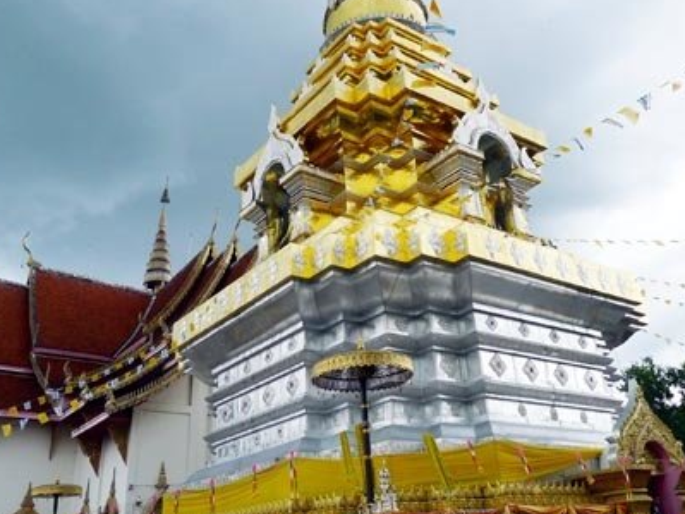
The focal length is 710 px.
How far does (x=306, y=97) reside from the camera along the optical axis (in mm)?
11830

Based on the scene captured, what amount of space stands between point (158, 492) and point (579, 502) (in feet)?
35.0

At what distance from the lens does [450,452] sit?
715cm

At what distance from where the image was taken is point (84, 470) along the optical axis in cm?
1810

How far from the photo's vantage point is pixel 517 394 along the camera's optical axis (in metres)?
8.51

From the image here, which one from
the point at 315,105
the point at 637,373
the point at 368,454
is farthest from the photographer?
the point at 637,373

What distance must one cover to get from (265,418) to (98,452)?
31.7 ft

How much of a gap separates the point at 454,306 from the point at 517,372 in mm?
1101

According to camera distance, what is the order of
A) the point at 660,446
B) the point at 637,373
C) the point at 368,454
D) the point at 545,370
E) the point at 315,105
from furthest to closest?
the point at 637,373, the point at 315,105, the point at 545,370, the point at 660,446, the point at 368,454

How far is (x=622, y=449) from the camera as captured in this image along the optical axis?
7107 mm

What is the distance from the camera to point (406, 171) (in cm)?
1035

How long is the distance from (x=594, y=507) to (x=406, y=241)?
3550 mm

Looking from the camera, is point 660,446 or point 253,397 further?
point 253,397

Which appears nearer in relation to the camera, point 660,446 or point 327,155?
point 660,446

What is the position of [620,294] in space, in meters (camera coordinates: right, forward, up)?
(3.88, 9.86, -0.52)

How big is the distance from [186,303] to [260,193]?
8.51 m

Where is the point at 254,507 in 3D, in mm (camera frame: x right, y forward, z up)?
(-900, 7439, -2580)

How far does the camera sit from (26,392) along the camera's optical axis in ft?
62.1

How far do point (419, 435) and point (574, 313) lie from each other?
3102 mm

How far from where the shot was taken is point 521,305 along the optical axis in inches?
359

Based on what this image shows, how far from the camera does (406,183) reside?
10213 mm

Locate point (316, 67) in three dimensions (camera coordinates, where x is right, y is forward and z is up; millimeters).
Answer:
(-472, 12997, 3481)

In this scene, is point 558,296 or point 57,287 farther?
point 57,287
